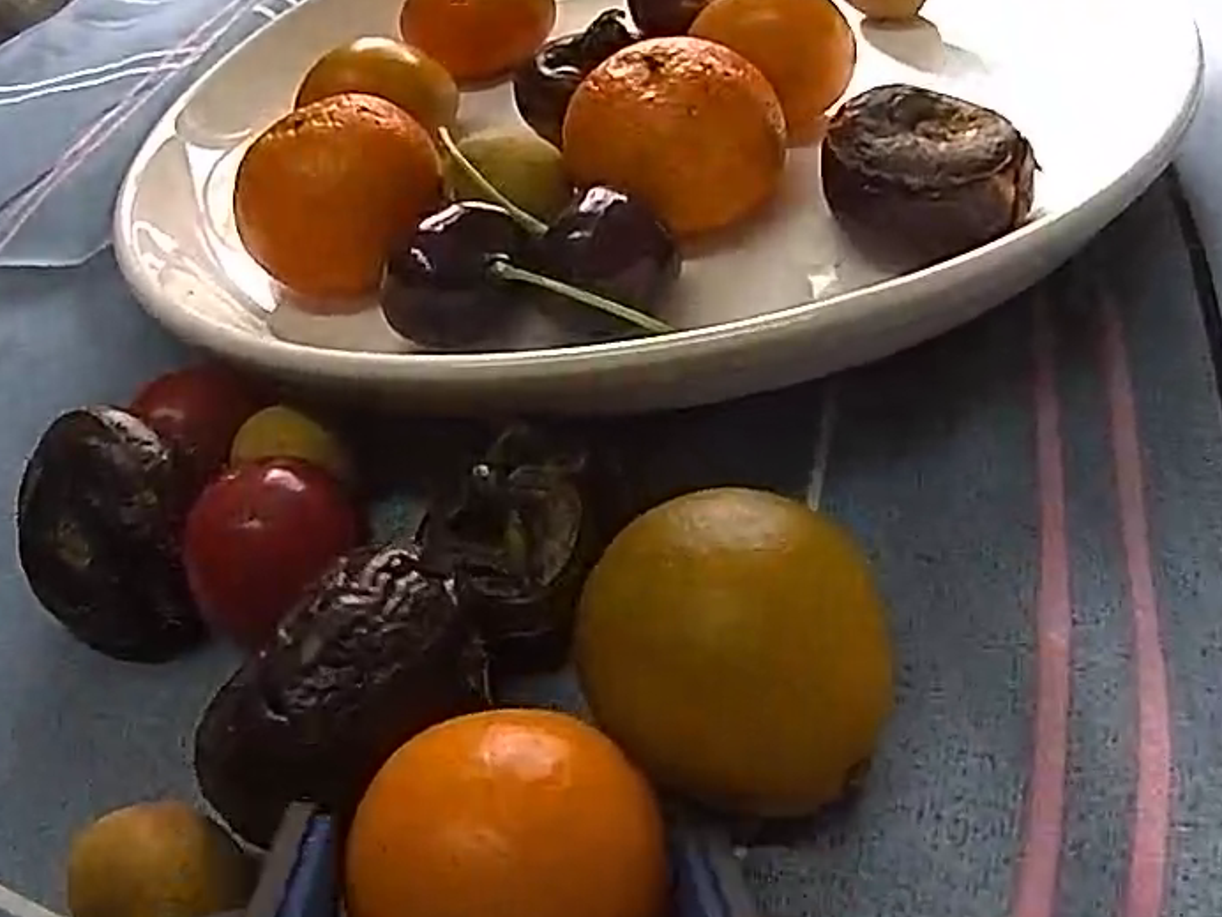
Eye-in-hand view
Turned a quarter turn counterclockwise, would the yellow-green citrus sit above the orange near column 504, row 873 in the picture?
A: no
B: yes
B
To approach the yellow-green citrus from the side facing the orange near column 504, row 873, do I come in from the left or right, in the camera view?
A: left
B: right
A
